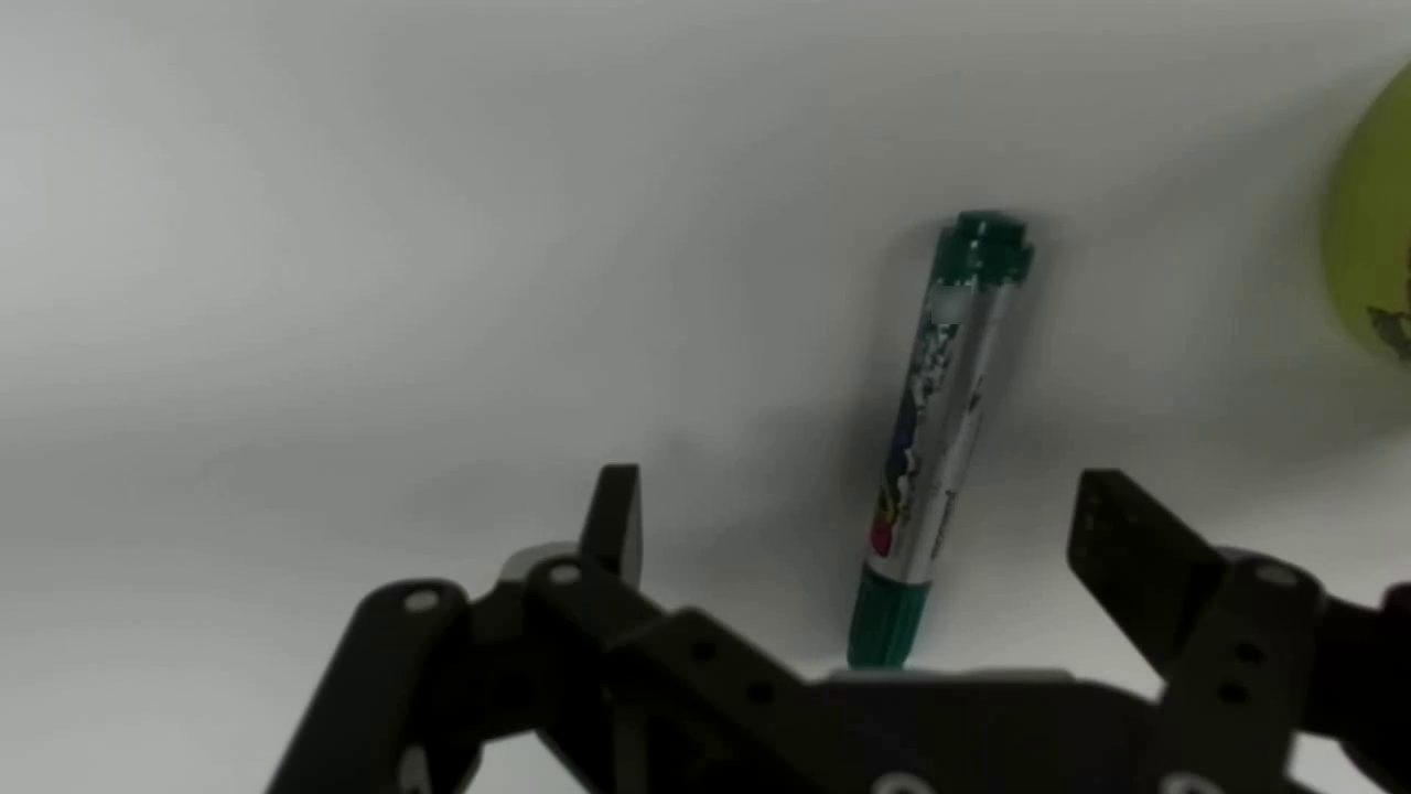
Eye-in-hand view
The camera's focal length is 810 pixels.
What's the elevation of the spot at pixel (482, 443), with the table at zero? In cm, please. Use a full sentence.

Relative to the table, the height of the spot at pixel (482, 443) is 0.0 cm.

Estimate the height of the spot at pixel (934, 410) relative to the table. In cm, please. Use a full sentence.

The spot at pixel (934, 410) is 1.7 cm above the table.

